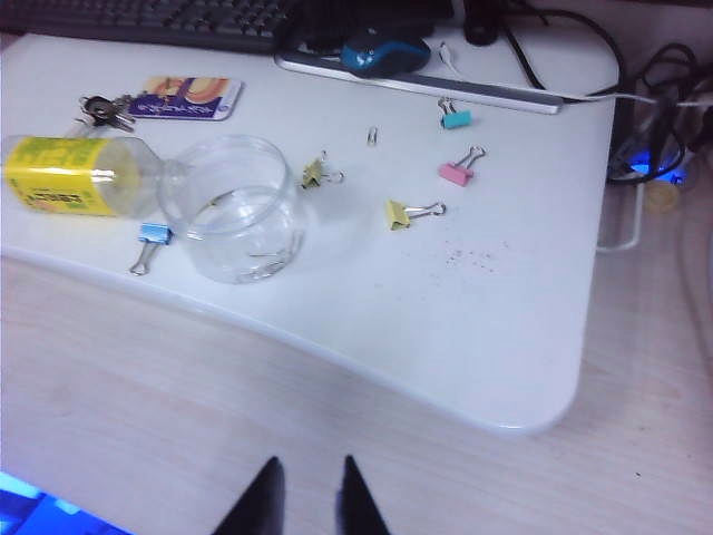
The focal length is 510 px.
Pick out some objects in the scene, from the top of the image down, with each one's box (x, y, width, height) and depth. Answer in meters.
computer mouse: [341, 30, 90, 48], 0.506 m
purple card: [128, 76, 115, 44], 0.548 m
blue binder clip: [438, 97, 33, 32], 0.473 m
silver paper clip: [367, 126, 11, 20], 0.489 m
plastic bottle: [2, 136, 161, 81], 0.411 m
clear plastic jar: [158, 136, 145, 147], 0.450 m
pink binder clip: [438, 146, 49, 40], 0.433 m
yellow binder clip: [301, 150, 43, 39], 0.450 m
yellow binder clip: [385, 200, 62, 31], 0.416 m
blue binder clip: [129, 223, 44, 53], 0.427 m

